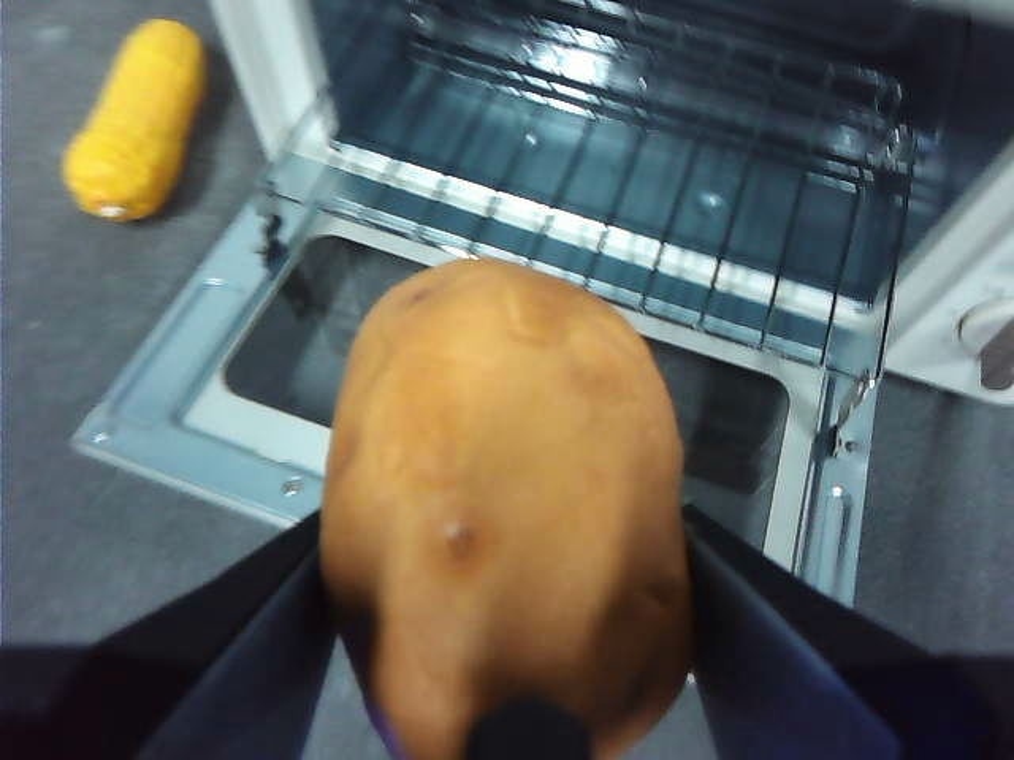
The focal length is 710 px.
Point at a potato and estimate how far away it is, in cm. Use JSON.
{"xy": [507, 505], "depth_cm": 8.5}
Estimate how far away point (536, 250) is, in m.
0.335
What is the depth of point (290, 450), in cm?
31.9
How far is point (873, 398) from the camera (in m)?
0.333
